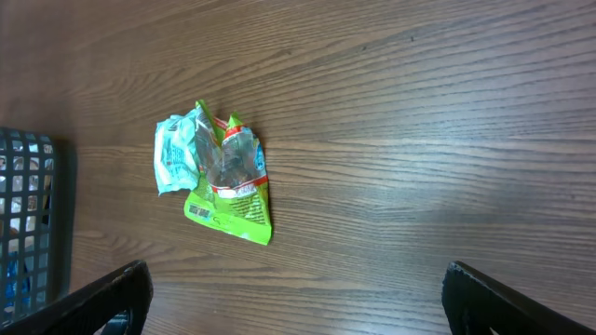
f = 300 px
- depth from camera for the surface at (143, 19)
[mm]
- around 526 millimeters
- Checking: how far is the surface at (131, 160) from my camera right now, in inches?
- around 20.9 inches
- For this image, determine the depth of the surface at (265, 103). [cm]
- around 40.7 centimeters
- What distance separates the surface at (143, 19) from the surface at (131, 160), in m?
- around 0.250 meters
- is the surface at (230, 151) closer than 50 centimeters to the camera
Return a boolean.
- true
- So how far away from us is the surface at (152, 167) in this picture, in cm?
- around 50.6 centimeters
